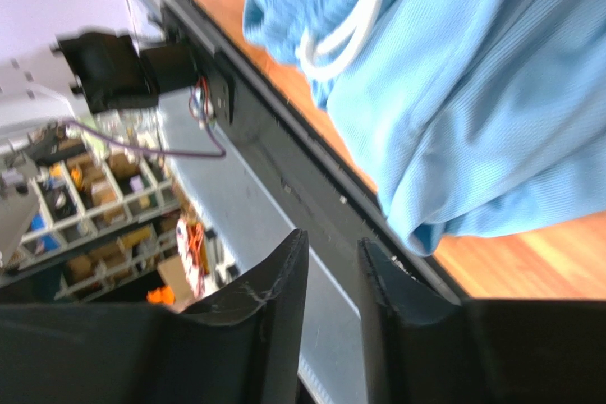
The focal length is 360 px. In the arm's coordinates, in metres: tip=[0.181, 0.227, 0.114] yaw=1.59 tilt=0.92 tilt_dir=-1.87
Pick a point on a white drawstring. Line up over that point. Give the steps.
White drawstring: at (354, 28)
Spot straight below the gripper: (435, 184)
Offset right in the image ≈ -0.040 m
Offset up in the image ≈ 0.070 m
Image right, in the arm's axes = (cos(yaw), sin(yaw)) = (cos(1.59), sin(1.59)) = (-0.019, 1.000)
Image up, in the arm's axes = (-sin(yaw), cos(yaw)) = (-1.000, -0.019)
Move = offset right × image right + offset up × image up = -0.040 × (-0.019, 1.000) + 0.070 × (-1.000, -0.019) = (-0.069, -0.041) m
Target = tip + move = (0.181, 0.227) + (-0.069, -0.041) = (0.112, 0.186) m
Distance to move = √((-0.069)² + (-0.041)²) = 0.080 m
Lined up already (within 0.02 m)? 0.080 ≥ 0.02, so no
